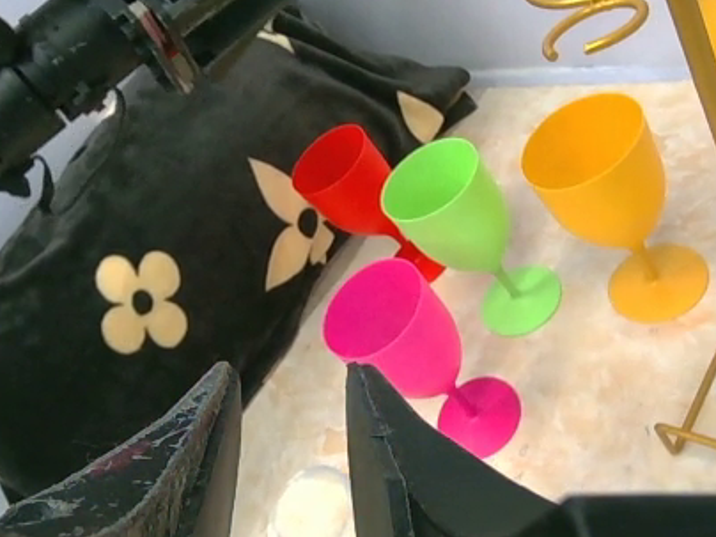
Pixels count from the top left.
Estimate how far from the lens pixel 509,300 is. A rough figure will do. 63 centimeters
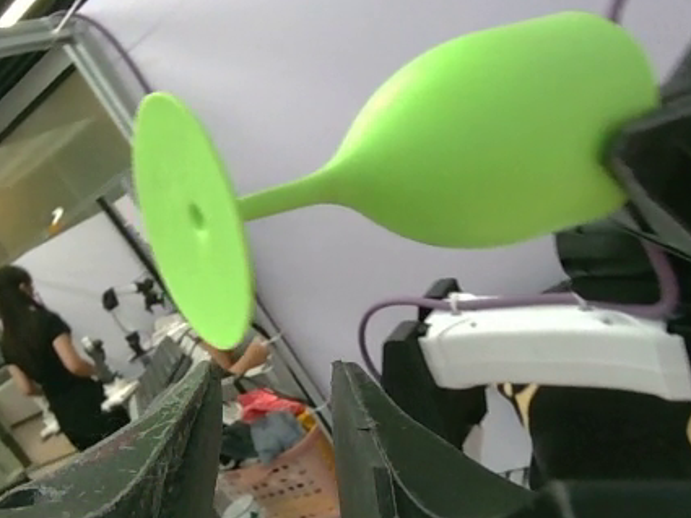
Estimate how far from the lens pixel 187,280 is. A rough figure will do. 19 centimeters
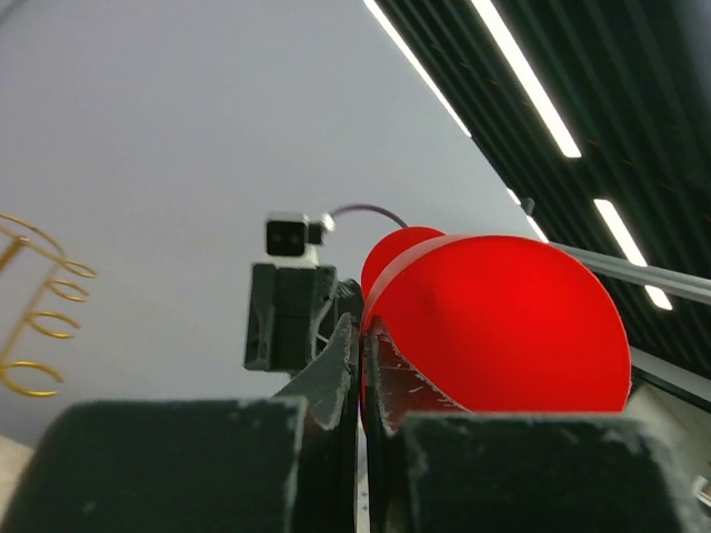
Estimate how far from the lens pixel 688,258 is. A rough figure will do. 266 centimeters
